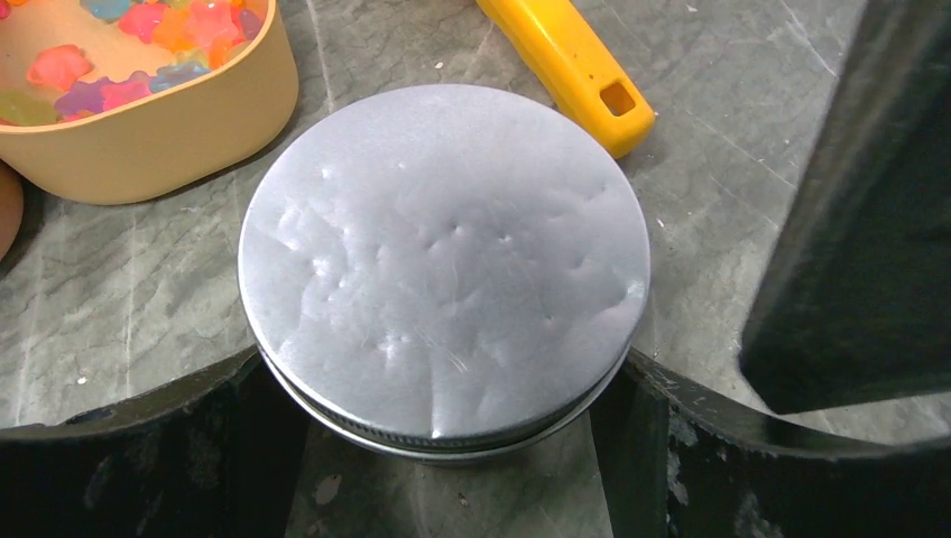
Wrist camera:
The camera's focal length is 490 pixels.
Work out how far the round metal lid is from the camera's viewpoint.
9.3 cm
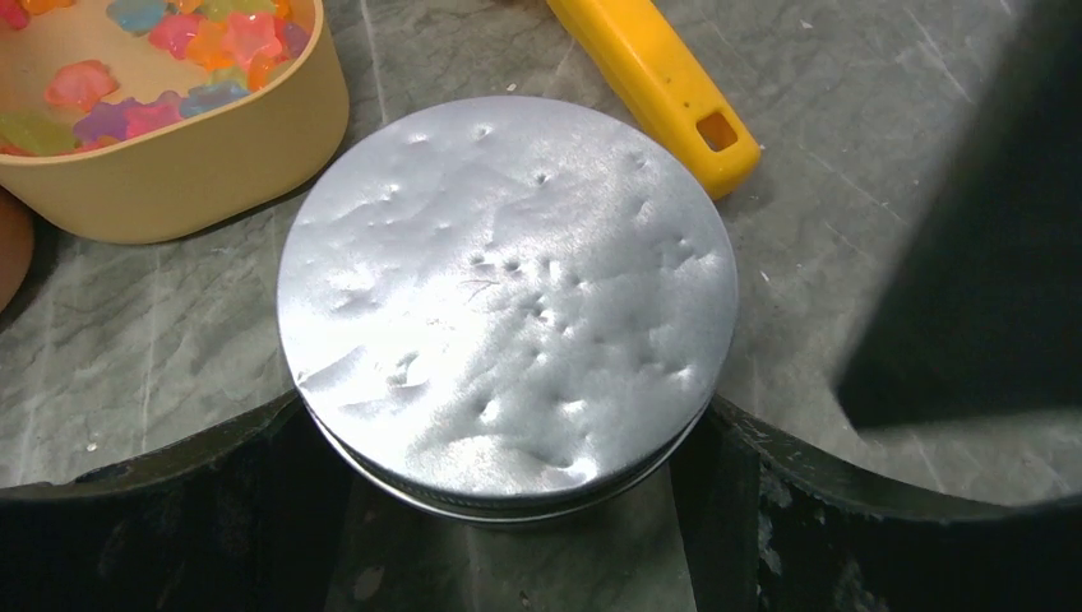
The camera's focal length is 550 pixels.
Work out how far the round metal lid is from the camera's viewpoint.
9.5 cm
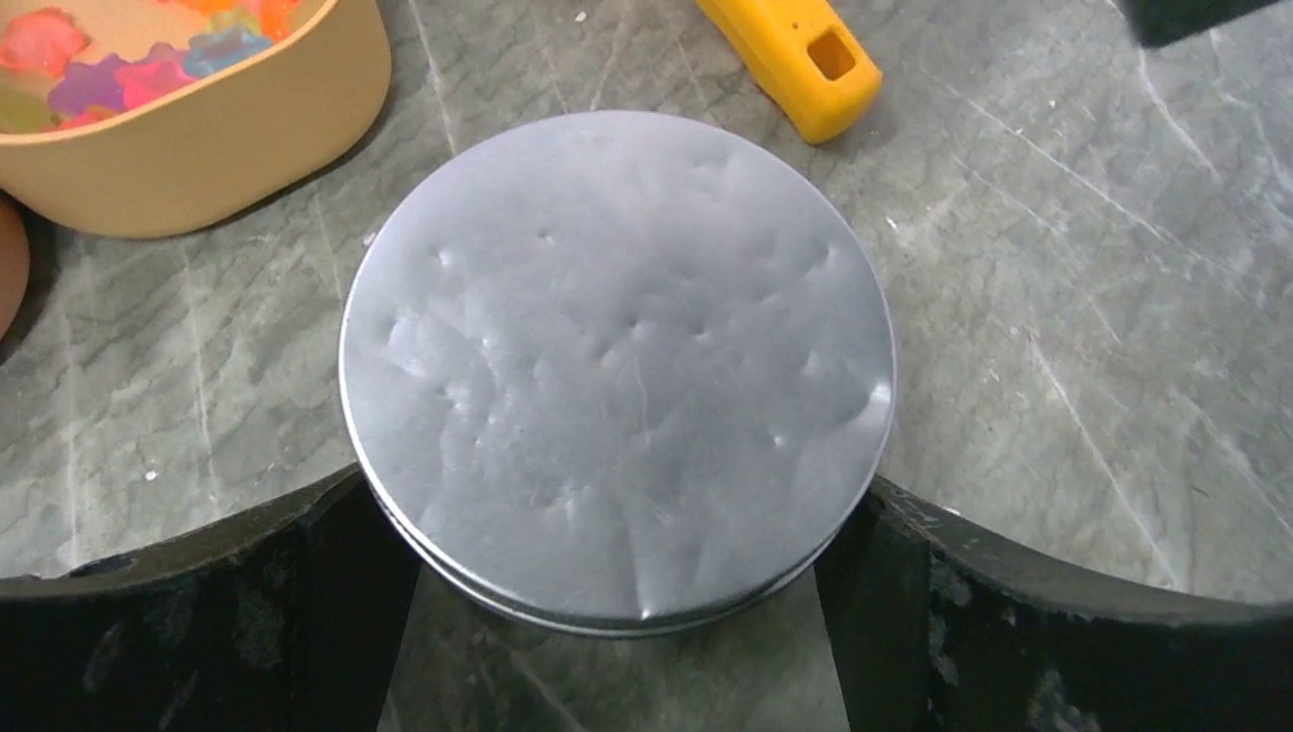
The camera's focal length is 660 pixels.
Work out how far the round metal lid is from the camera's viewpoint.
9.4 cm
